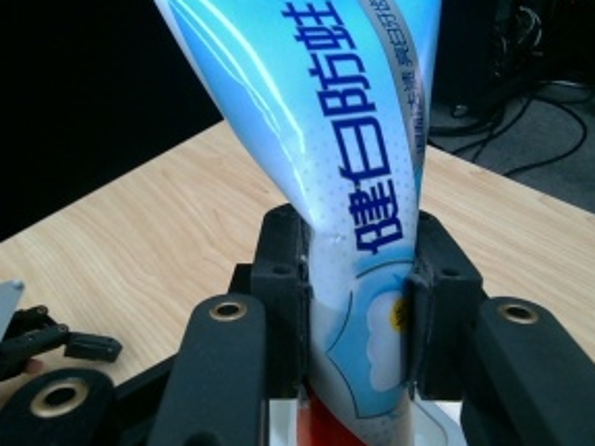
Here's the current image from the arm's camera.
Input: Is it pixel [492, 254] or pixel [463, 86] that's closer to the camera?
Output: pixel [492, 254]
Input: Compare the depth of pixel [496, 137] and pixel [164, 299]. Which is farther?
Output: pixel [496, 137]
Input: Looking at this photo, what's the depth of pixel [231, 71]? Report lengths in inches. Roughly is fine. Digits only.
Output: 3
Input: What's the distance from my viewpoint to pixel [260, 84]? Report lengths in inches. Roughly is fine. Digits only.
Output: 3
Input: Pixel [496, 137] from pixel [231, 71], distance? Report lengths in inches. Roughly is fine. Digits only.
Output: 67
